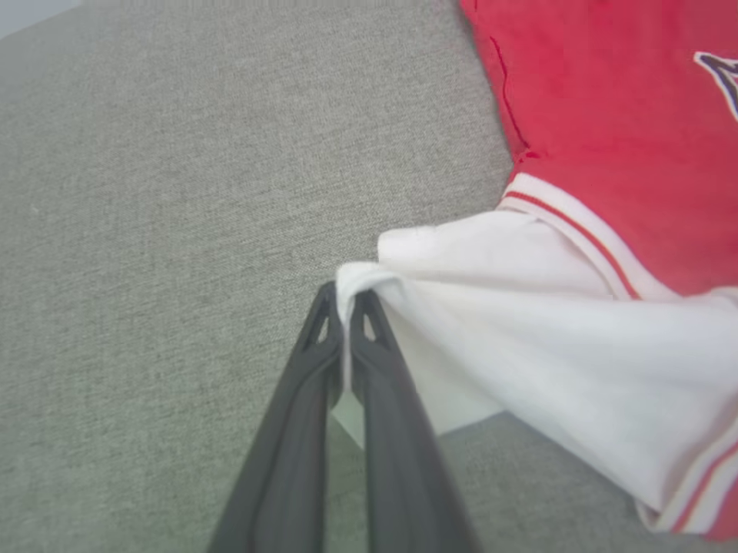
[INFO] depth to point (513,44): 0.167 m
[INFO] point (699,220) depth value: 0.121 m
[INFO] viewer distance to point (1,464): 0.127 m
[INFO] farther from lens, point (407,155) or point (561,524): point (407,155)
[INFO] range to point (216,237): 0.151 m
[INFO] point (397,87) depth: 0.173 m
